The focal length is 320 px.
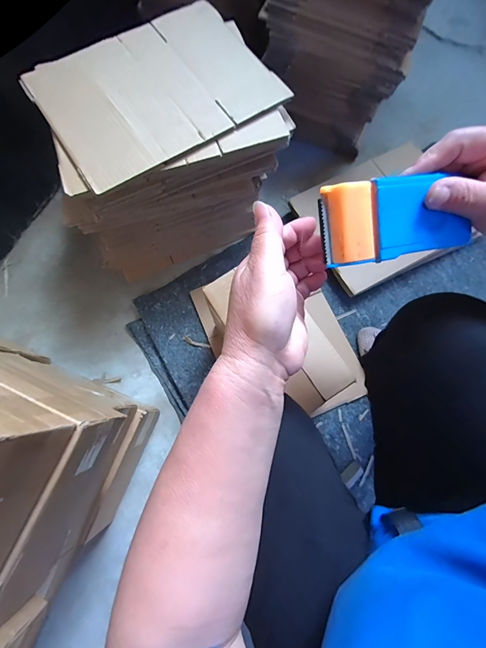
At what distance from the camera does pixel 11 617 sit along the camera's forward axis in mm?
365

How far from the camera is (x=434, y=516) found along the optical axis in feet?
1.04

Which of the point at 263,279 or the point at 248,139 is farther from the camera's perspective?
the point at 248,139

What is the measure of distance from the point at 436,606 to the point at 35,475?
34.0 centimetres

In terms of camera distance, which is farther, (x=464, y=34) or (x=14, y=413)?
(x=464, y=34)

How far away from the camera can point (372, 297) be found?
773 mm

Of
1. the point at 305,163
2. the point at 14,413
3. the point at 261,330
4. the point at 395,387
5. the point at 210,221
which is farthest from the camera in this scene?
the point at 305,163

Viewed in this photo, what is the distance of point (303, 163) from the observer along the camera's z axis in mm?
869

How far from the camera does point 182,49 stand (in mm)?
583

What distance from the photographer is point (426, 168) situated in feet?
0.81

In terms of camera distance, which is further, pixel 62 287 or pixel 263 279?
pixel 62 287

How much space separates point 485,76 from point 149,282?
1.27 meters

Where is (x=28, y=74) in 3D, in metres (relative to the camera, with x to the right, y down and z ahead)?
(-0.376, -0.437, 0.560)

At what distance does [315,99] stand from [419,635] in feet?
3.08

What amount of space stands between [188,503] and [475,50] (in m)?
1.52

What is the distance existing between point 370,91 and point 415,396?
0.71 meters

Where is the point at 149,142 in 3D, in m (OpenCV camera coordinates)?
(-0.151, -0.294, 0.519)

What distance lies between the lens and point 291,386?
0.47m

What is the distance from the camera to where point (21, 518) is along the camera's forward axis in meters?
0.33

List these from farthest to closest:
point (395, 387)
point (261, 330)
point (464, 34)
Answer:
point (464, 34), point (395, 387), point (261, 330)

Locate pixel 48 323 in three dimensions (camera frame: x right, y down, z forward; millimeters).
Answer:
(-464, -1, 777)

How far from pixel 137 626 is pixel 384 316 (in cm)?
71.1

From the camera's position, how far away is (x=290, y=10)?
0.63 meters
